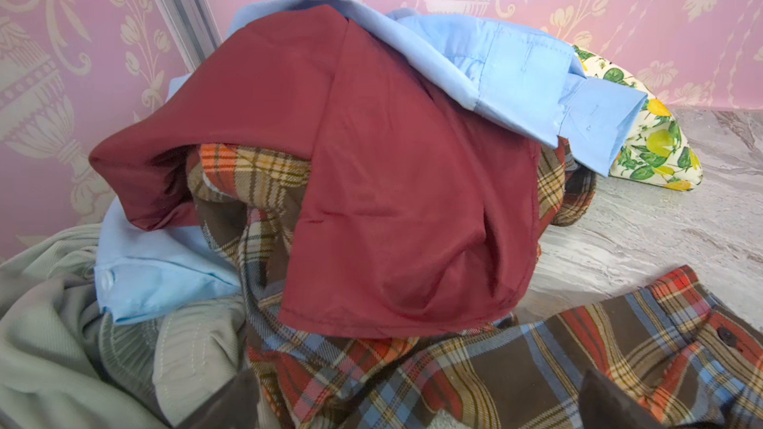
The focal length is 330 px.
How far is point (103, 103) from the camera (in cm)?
31.7
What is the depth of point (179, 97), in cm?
17.0
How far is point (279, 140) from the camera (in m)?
0.15
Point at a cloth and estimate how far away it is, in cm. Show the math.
Pixel: (437, 282)
Edges: (185, 84), (516, 303)
Size in pixels = sqrt((516 - 185)^2 + (303 - 84)^2) = 397 px
Physical size ≈ 20.8 cm
Distance = focal length * physical size / size in pixels = 330 * 20.8 / 397 = 17.3 cm
